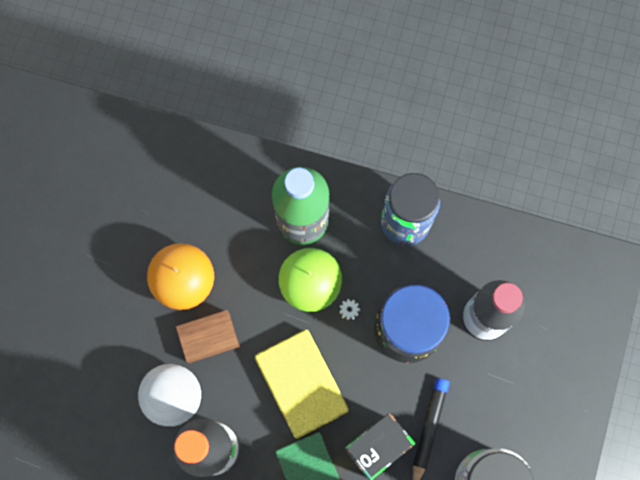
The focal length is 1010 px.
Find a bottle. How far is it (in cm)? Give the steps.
Pixel: (301, 205)
Edge pixels: (274, 206), (328, 206)
Span in pixels = 328 - 274 = 54 px
Actual span ≈ 6.1 cm
Depth = focal length × actual span / span in pixels = 1010 × 6.1 / 54 = 114.1 cm
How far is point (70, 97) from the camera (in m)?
1.298
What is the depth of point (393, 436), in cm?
111.9
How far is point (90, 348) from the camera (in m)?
1.231
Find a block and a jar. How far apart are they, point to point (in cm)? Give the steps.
Block: pixel (207, 336), depth ≈ 121.1 cm
Jar: pixel (410, 209), depth ≈ 113.4 cm
Difference in the image plane ≈ 27.9 cm
Depth difference = 121.1 - 113.4 = 7.7 cm
Straight-line distance = √(difference in the image plane² + depth difference²) = √(27.9² + 7.7²) = 28.9 cm
